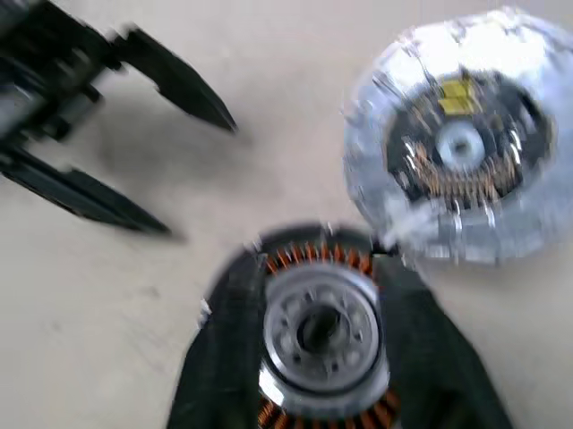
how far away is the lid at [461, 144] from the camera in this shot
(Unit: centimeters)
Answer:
around 13.3 cm
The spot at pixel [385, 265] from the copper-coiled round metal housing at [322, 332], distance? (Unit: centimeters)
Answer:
around 4.8 cm
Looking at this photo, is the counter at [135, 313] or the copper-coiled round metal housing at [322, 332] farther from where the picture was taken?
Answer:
the counter
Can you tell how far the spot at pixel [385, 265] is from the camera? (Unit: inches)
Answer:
around 3.5 in
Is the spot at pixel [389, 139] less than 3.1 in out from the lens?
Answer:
no
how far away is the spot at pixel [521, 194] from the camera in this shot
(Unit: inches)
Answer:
around 4.8 in
